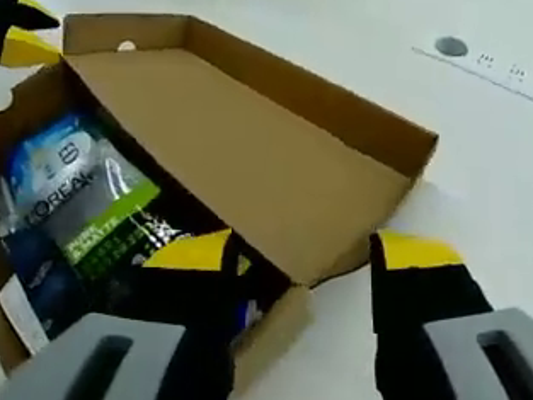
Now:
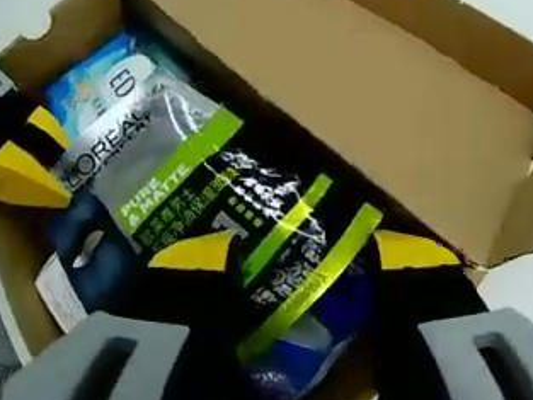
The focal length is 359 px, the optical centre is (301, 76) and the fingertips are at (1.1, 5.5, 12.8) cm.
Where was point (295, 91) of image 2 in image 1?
[198, 171]
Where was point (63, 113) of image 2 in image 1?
[21, 173]
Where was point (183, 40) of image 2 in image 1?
[114, 125]
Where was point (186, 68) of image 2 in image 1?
[118, 146]
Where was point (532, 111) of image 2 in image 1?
[399, 173]
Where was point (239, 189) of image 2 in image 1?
[152, 238]
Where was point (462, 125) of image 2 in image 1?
[321, 187]
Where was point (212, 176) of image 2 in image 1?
[135, 227]
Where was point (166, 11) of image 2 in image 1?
[101, 101]
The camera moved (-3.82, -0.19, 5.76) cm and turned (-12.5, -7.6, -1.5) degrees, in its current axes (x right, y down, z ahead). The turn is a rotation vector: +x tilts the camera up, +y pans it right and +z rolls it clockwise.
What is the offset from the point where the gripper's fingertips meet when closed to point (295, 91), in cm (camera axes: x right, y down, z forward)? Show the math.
In image 1: (198, 171)
Lens distortion: too large to triangulate
Depth by eye ≈ 15.2 cm
Right of the camera = (x - centre x) × depth / focal length = (295 - 301) × 15.2 / 359 = -0.3 cm
Down from the camera = (y - centre y) × depth / focal length = (91 - 76) × 15.2 / 359 = 0.6 cm
From the fingertips = (right, down, depth) - fingertips = (-0.3, 0.6, 15.2) - (1.1, 5.5, 12.8) = (-1.4, -4.9, 2.4) cm
Between the fingers? no
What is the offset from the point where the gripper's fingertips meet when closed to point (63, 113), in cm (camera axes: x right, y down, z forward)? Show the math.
In image 1: (21, 173)
Lens distortion: too large to triangulate
Depth by eye ≈ 22.9 cm
Right of the camera ≈ -18.1 cm
Down from the camera ≈ 2.8 cm
From the fingertips = (right, down, depth) - fingertips = (-18.1, 2.8, 22.9) - (1.1, 5.5, 12.8) = (-19.2, -2.7, 10.1) cm
Between the fingers? no
